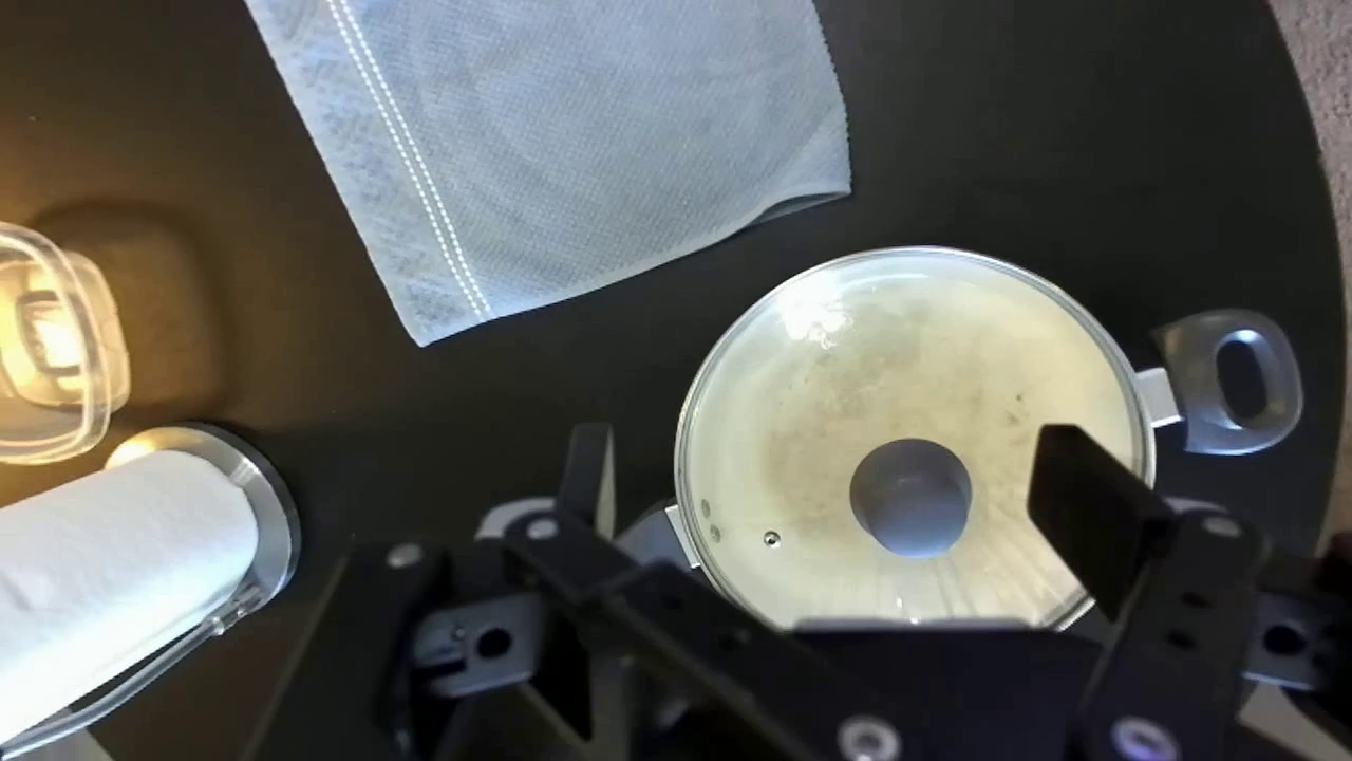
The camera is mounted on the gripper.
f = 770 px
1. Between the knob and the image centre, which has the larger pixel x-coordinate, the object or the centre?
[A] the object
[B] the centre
A
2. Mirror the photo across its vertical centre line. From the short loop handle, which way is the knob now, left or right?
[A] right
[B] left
A
